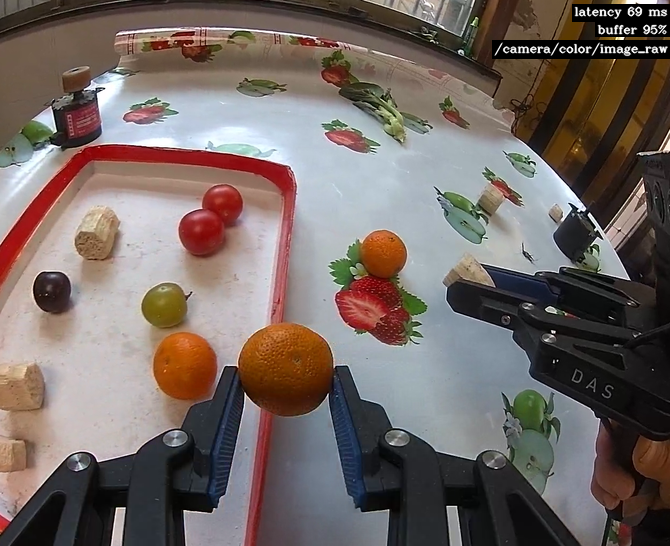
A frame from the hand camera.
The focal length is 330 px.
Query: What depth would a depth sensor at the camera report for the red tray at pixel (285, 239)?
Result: 220 millimetres.
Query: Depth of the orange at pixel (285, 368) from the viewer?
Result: 103 millimetres.
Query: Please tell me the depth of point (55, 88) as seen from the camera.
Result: 926 millimetres.
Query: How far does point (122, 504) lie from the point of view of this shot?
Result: 51 millimetres.
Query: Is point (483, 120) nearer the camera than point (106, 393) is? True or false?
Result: False.
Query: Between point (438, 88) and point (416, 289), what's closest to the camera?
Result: Point (416, 289).
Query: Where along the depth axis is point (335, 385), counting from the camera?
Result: 107 millimetres.
